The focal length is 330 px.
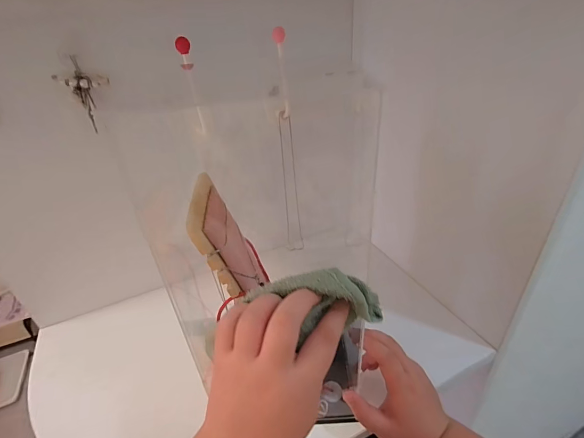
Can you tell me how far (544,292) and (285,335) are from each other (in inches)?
68.32

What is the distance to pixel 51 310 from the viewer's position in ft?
1.622

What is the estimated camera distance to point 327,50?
1.666 feet

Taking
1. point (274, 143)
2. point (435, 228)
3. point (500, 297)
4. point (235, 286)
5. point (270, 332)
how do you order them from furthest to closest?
point (274, 143)
point (435, 228)
point (500, 297)
point (235, 286)
point (270, 332)

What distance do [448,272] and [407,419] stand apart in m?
0.210

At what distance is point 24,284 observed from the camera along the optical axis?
0.468m

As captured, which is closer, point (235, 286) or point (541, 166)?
point (235, 286)

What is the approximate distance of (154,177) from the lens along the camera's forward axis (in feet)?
1.606

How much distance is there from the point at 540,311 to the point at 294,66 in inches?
63.26

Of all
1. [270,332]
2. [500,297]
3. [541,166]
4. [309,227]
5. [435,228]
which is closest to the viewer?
[270,332]

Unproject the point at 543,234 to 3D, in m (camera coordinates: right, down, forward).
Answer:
(0.253, 0.016, 0.328)

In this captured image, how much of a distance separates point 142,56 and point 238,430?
447 mm

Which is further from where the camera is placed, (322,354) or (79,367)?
(79,367)

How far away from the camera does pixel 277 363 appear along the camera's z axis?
0.207m

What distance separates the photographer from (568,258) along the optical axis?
4.811 feet

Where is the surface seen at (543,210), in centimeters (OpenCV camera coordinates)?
(24.8, -0.9, 32.2)

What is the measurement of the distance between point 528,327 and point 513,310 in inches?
54.03

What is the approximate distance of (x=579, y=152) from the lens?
28.0 centimetres

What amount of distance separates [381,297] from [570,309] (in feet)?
4.963

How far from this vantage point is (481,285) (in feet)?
1.362

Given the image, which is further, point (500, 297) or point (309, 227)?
point (309, 227)

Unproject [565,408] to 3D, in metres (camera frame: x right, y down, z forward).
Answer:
(1.124, 0.780, 1.339)

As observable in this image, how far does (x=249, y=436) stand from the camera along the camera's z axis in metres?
0.210
